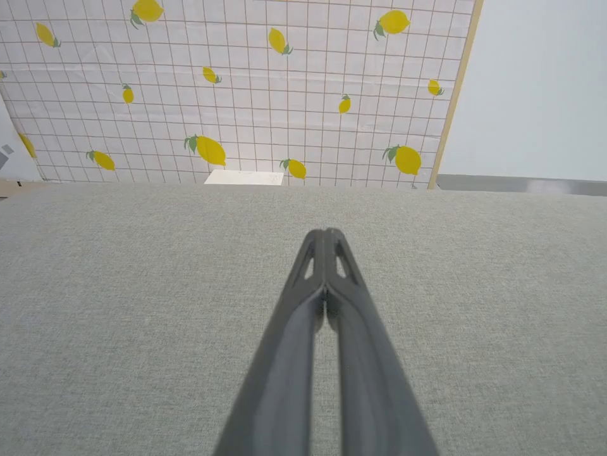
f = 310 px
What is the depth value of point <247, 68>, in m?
Seen from the camera, point <247, 68> lies at a depth of 0.761 m.
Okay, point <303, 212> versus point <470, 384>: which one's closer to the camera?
Point <303, 212> and point <470, 384> differ in depth, and the closer of them is point <470, 384>.
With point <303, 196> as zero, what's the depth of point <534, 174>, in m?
Depth-wise, point <534, 174> exceeds point <303, 196> by 0.663 m.
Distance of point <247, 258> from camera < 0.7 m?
Yes.
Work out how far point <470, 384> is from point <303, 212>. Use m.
A straight line from point <470, 384> to point <303, 212> would be 0.235 m long.
